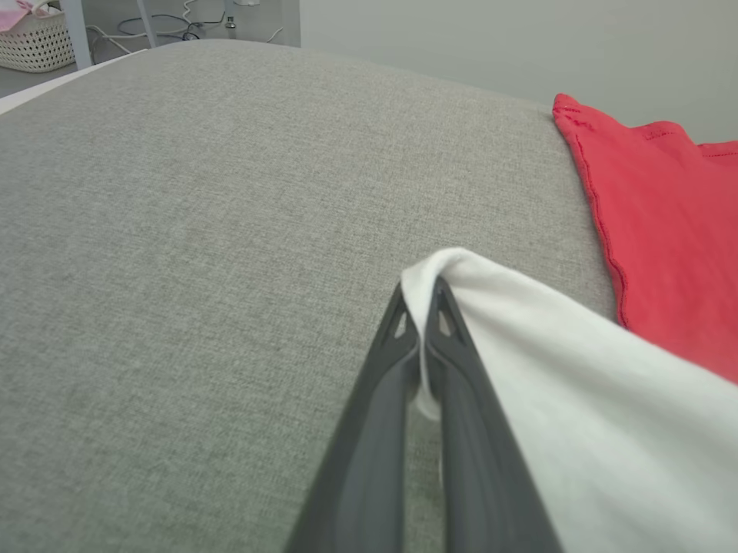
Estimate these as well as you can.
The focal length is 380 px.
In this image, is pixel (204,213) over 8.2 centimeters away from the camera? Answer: yes
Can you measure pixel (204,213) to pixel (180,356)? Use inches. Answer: I'd say 3 inches.
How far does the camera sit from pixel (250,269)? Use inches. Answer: About 6 inches.
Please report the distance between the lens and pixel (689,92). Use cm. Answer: Somewhere near 46 centimeters.
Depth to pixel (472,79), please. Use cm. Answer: About 54 centimeters from the camera.
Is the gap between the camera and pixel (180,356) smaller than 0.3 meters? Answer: yes
